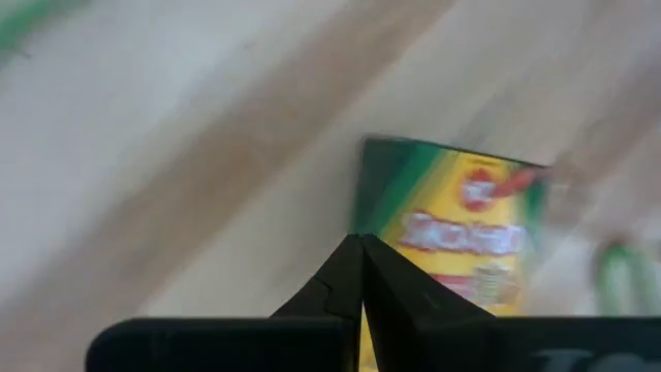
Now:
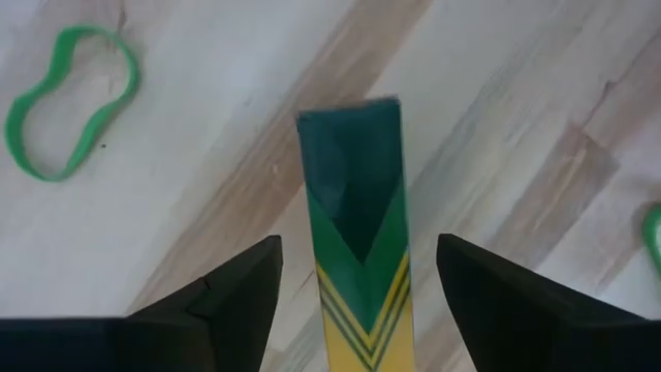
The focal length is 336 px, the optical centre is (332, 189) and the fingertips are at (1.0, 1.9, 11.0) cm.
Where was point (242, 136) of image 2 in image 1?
[236, 84]
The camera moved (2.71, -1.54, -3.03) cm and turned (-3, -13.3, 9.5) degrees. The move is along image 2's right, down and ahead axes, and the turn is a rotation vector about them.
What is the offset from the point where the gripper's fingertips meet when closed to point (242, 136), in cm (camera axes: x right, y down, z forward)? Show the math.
In image 1: (236, 84)
Lens distortion: small
With the camera's turn undone = (236, 84) rotated by (3, 13.3, -9.5) degrees = (298, 80)
Disparity in x = 298 - 242 = 56 px
Pixels from centre = 298 - 332 = -34 px
Depth = (focal length * move right - pixels from centre * move ahead) / disparity = (336 * 2.71 - (-34) * (-3.03)) / 56 = (910.56 - 103.02) / 56 = 807.54 / 56 = 14.4 cm
Right of the camera = (x - centre x) * depth / focal length = (242 - 332) * 14.4 / 336 = -3.9 cm
Down from the camera = (y - centre y) * depth / focal length = (136 - 189) * 14.4 / 336 = -2.3 cm
From the fingertips = (right, down, depth) - fingertips = (-3.9, -2.3, 14.4) - (1.0, 1.9, 11.0) = (-4.9, -4.2, 3.4) cm
Between the fingers? no
